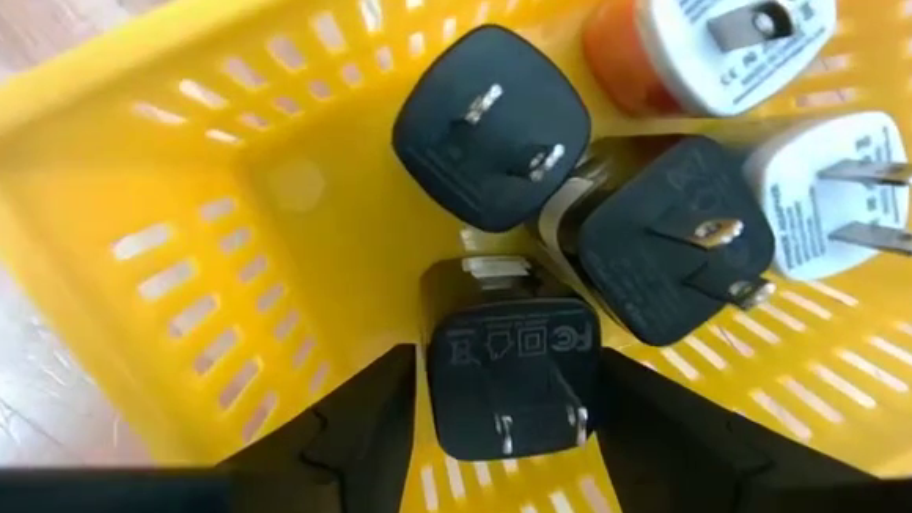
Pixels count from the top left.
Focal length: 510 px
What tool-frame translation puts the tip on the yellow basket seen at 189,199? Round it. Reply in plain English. I'd say 6 centimeters left, 4 centimeters up and 0 centimeters back.
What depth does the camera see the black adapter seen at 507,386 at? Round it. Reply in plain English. Looks like 9 centimeters.
